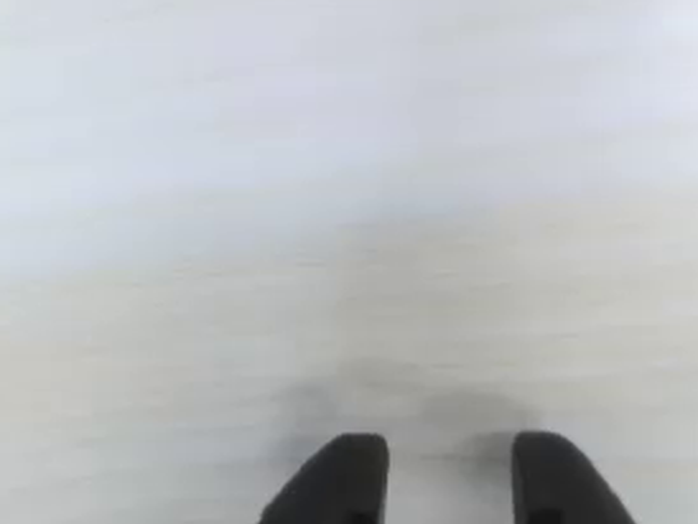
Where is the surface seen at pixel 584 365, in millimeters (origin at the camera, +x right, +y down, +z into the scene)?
(32, 14, 123)

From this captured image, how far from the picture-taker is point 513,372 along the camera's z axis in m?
0.12

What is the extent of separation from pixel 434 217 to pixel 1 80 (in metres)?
0.07

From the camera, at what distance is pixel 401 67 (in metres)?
0.12

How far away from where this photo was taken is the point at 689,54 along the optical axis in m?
0.12

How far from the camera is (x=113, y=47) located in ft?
0.43

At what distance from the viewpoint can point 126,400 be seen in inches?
5.32

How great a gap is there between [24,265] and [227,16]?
0.162 ft

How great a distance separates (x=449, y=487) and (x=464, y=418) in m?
0.01

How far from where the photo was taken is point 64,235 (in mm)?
134

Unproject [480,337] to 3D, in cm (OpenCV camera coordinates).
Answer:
(1.8, 1.0, 12.5)

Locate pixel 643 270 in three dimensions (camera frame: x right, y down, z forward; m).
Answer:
(0.040, 0.001, 0.120)

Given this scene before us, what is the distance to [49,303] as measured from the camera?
0.445 ft

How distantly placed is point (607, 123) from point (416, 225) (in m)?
0.03

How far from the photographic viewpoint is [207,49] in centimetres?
12.7

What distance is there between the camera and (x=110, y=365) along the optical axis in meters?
0.14

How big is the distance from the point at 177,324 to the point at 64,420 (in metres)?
0.02
